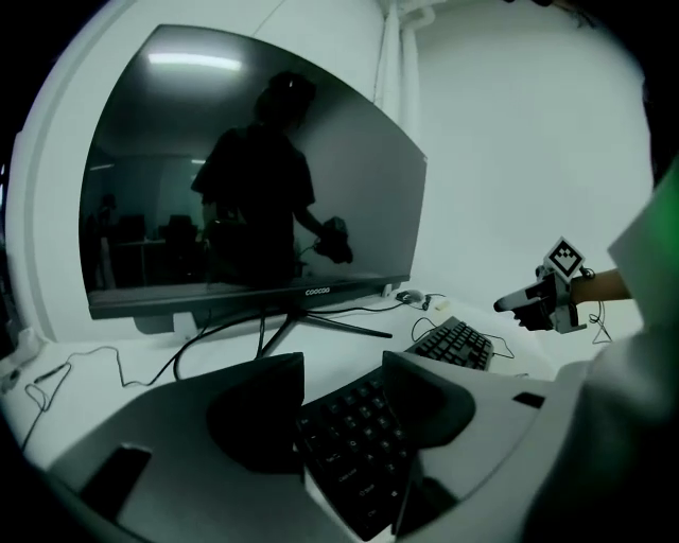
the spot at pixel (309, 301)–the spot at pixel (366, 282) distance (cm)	16
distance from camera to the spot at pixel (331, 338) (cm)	31
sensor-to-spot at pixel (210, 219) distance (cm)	14
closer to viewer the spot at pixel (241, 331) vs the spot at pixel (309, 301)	spot at pixel (241, 331)
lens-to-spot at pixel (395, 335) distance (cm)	35
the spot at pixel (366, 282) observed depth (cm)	33
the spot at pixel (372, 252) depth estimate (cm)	32
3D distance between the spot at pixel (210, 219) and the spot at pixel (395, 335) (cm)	40
